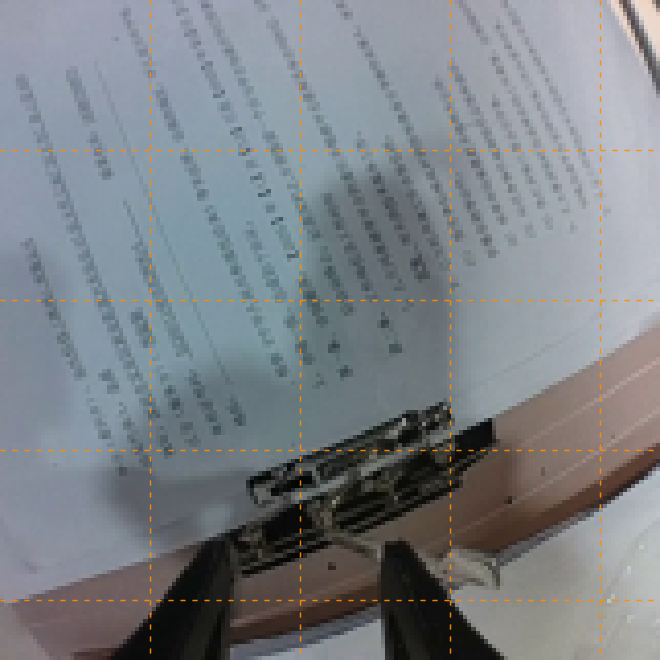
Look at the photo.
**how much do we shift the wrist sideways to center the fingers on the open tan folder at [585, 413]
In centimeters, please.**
right by 10.5

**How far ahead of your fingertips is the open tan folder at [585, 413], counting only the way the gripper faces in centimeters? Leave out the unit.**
6.3

